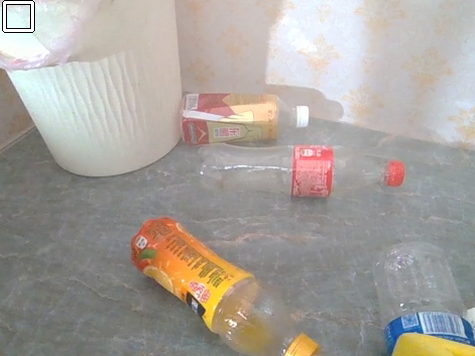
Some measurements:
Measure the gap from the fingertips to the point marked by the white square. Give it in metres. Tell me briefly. Looks like 0.426 metres.
